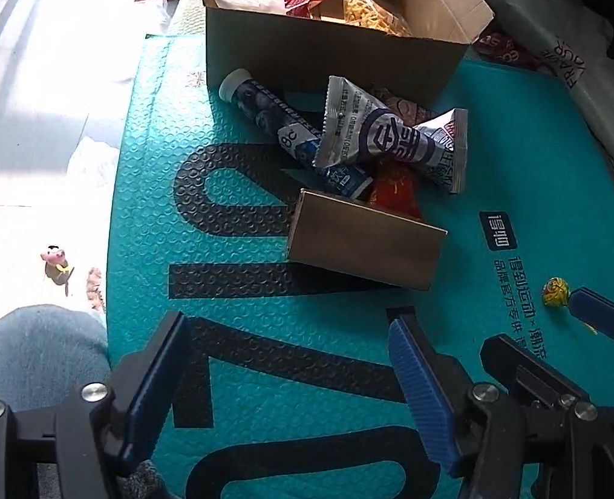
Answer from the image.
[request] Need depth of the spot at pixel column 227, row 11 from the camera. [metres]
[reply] The spot at pixel column 227, row 11 lies at roughly 0.231 metres from the camera.
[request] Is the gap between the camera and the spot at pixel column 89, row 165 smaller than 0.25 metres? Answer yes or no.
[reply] No.
